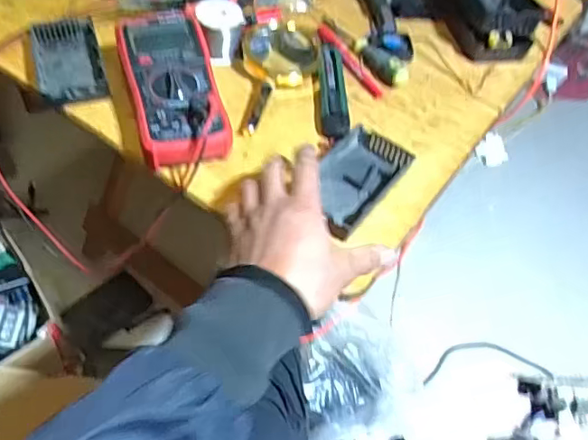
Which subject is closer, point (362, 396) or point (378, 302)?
point (362, 396)

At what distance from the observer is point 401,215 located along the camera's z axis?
519 millimetres

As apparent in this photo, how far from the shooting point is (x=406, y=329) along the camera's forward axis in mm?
1352

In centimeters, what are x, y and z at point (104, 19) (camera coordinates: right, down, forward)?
(-23.2, -24.6, 64.8)

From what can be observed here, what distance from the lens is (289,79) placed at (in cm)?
62.1

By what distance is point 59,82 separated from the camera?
574 millimetres

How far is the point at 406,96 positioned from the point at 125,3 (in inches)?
14.09

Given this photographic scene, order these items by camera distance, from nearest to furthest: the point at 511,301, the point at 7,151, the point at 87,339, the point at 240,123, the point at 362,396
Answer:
1. the point at 240,123
2. the point at 362,396
3. the point at 87,339
4. the point at 7,151
5. the point at 511,301

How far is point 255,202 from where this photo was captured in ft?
1.43

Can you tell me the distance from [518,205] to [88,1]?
1120 mm

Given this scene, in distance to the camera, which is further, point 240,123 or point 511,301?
point 511,301

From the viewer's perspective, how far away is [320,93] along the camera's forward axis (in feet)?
1.99

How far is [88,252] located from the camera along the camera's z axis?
1.03m

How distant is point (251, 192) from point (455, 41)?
40.0 cm

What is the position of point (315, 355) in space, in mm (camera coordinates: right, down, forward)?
(34, 217, 868)

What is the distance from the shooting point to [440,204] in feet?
4.51

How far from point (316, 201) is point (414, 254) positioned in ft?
3.31

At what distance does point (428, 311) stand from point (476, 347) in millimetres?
334

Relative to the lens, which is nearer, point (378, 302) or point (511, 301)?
point (378, 302)

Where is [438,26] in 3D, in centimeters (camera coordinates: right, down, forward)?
(18.6, -25.0, 71.2)

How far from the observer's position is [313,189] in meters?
0.42

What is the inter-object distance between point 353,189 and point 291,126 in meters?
0.11

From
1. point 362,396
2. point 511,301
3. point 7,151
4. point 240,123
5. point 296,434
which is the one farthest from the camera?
point 511,301
